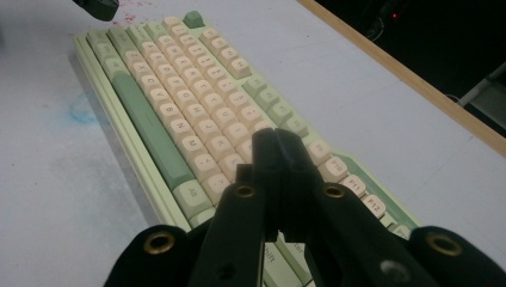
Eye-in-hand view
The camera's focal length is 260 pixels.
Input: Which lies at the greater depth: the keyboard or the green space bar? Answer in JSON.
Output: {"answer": "keyboard"}
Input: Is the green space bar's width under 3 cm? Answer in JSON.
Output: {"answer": true}
